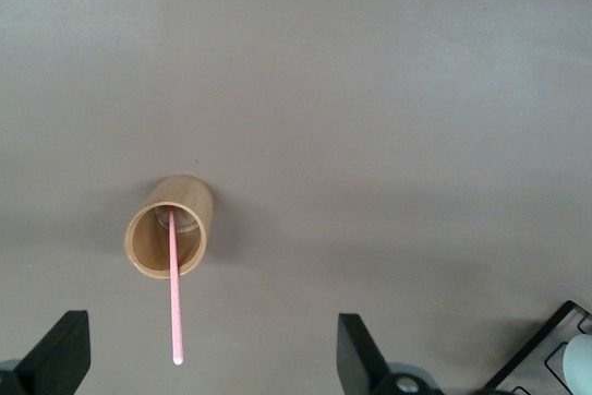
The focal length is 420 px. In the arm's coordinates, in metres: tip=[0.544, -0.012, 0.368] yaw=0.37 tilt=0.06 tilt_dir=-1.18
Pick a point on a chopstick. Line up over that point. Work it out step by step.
Chopstick: pixel (172, 288)
Spot straight below the gripper: (233, 166)
Gap right in the picture ≈ -0.058 m
Gap up in the picture ≈ -0.094 m
Picture right, in the arm's axes = (cos(yaw), sin(yaw)) = (cos(0.37), sin(0.37)) = (0.932, 0.362)
Picture up, in the arm's axes = (-sin(yaw), cos(yaw)) = (-0.362, 0.932)
Move = gap right · picture right + gap up · picture up = -0.058 · (0.932, 0.362) + (-0.094) · (-0.362, 0.932) = (-0.020, -0.109) m
Target = tip + move = (0.544, -0.012) + (-0.020, -0.109) = (0.524, -0.121) m
Length of the move = √((-0.020)² + (-0.109)²) = 0.111 m
Lined up to begin with (within 0.02 m)? 0.111 ≥ 0.02, so no
